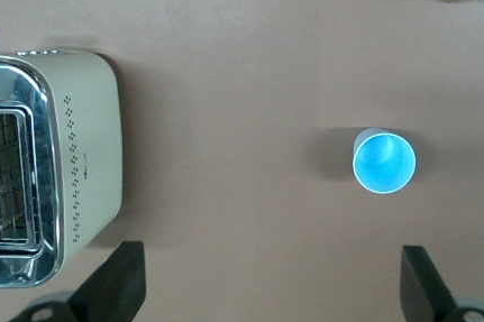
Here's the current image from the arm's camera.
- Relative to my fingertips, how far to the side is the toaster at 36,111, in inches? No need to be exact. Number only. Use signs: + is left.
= 10
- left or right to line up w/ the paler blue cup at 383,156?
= right
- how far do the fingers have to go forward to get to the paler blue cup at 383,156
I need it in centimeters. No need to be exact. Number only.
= 43
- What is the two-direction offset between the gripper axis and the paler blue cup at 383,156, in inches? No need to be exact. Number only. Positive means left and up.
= (-5, -2)
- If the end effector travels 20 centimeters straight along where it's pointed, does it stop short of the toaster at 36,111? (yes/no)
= yes
